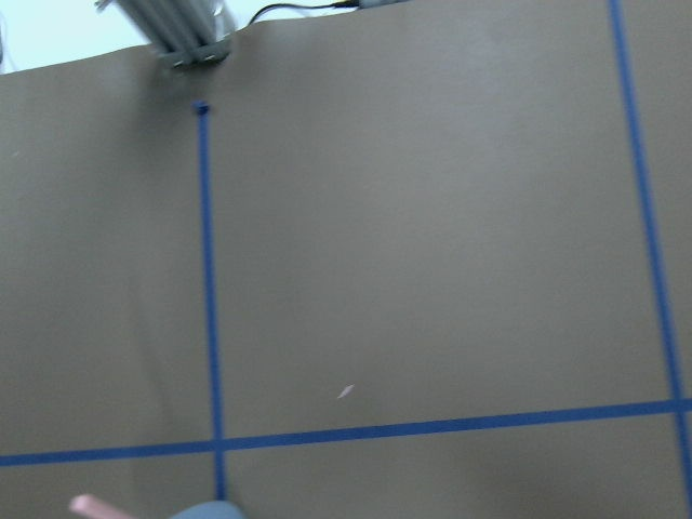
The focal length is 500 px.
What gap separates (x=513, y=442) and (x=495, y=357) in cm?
7.2

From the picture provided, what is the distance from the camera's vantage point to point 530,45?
0.469 metres

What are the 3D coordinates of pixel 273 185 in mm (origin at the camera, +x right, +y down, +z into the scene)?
(-72, -70, 483)

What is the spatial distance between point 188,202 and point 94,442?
24.4cm

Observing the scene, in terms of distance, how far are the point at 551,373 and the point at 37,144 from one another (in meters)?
0.554

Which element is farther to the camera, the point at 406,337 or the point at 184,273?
the point at 184,273

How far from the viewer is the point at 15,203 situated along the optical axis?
51.7cm

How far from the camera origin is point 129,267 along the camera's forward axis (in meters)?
0.491

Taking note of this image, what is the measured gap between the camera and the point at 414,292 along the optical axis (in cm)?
45.0

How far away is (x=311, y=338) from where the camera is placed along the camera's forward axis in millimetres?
457

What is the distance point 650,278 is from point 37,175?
597 mm

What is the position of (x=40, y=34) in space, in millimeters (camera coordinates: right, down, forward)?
(-404, -295, 654)

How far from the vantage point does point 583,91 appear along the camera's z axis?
45.6cm

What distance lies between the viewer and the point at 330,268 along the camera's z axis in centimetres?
46.4

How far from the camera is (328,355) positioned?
45.3cm

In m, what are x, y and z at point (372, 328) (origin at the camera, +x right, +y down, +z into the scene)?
(0.023, 0.063, 0.451)

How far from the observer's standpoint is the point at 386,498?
42.9cm

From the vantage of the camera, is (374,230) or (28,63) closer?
(374,230)

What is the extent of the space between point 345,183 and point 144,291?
0.725 ft

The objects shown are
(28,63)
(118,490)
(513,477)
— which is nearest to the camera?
(513,477)

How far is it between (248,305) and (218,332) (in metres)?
0.037

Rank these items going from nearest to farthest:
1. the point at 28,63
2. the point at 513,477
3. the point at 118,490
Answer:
the point at 513,477 < the point at 118,490 < the point at 28,63

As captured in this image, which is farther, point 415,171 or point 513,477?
point 415,171
